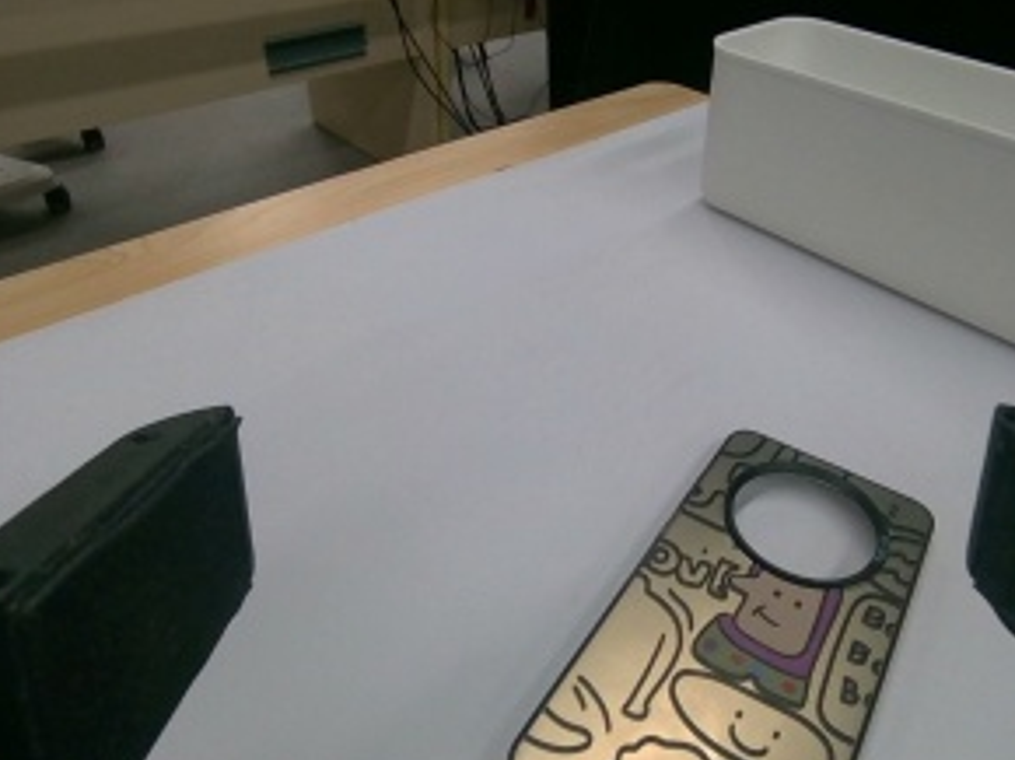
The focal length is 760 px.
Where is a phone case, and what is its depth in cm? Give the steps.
Position in the image: (740, 646)
Edge pixels: (609, 605), (870, 715)
Span in the image = √((870 - 609)² + (715 - 605)²) = 283 px
True span ≈ 7.8 cm
Depth = focal length × true span / span in the image = 760 × 7.8 / 283 = 20.9 cm
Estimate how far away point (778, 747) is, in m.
0.202
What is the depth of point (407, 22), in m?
1.509
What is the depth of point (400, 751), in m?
0.207
